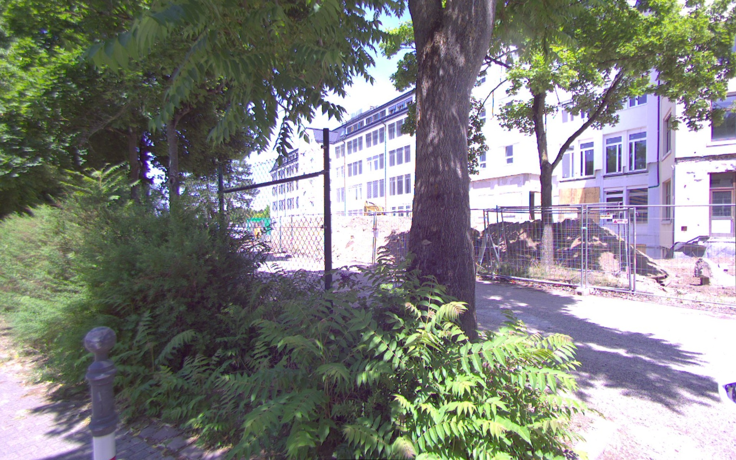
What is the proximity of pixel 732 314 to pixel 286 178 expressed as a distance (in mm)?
8189

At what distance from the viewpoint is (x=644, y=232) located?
28.2 m

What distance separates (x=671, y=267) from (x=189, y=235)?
16.6 m

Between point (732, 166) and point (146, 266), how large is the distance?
28500 mm

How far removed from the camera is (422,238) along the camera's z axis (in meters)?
2.78

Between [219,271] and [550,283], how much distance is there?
8513mm

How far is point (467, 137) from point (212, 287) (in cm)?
306

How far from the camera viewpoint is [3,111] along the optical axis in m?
7.80

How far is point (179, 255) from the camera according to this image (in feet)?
12.2

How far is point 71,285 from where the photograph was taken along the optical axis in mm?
3488

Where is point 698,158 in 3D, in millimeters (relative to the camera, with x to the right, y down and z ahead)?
(18870, -4143, 21751)

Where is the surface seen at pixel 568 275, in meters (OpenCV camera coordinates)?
(5.09, 1.06, 9.72)

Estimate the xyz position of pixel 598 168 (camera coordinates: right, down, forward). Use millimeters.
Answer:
(18676, -5022, 30884)

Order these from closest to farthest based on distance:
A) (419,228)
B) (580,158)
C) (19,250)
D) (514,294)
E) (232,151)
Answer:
(232,151)
(419,228)
(19,250)
(514,294)
(580,158)

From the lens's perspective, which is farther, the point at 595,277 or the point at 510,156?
the point at 510,156

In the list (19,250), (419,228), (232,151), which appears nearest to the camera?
(232,151)

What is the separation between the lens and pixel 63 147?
11098 mm

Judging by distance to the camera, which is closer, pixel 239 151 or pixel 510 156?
pixel 239 151

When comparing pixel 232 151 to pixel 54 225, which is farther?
pixel 54 225

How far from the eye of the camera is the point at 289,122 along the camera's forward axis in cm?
248

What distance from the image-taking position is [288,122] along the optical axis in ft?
7.79

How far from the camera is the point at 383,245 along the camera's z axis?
291 cm

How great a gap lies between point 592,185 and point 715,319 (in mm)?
28383
